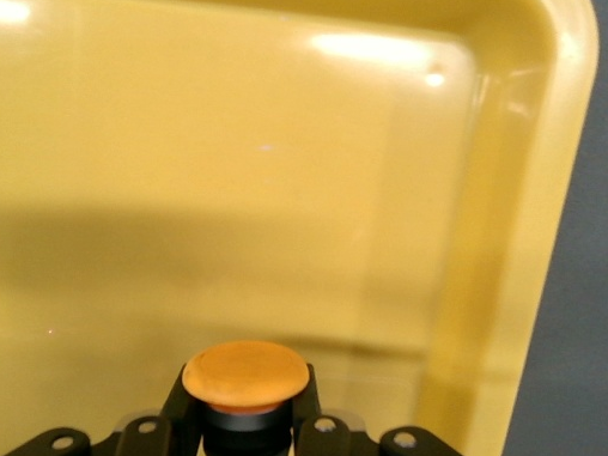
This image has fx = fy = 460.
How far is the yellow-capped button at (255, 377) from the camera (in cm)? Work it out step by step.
Physical size: about 3.8 cm
Edge pixels: (182, 377), (309, 377)
Size in the image = 309 - 182 = 127 px
Depth = focal length * physical size / size in the image = 460 * 3.8 / 127 = 13.8 cm
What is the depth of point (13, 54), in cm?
16.8
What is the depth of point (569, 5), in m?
0.14
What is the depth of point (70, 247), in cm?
18.3
